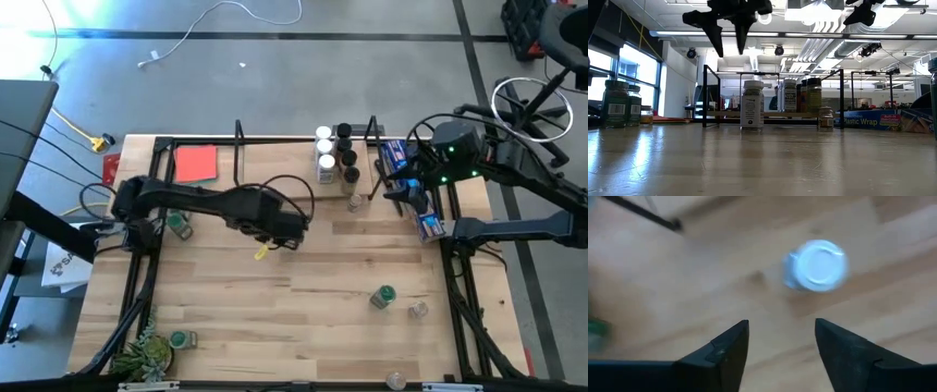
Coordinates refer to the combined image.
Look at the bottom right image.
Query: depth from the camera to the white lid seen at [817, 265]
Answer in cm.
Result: approximately 15.1 centimetres
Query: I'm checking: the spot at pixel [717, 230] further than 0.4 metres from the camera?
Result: no
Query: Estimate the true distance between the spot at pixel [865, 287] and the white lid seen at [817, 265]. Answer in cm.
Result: approximately 15.1 centimetres
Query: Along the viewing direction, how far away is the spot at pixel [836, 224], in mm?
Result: approximately 252 millimetres
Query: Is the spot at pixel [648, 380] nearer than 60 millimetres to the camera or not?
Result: yes
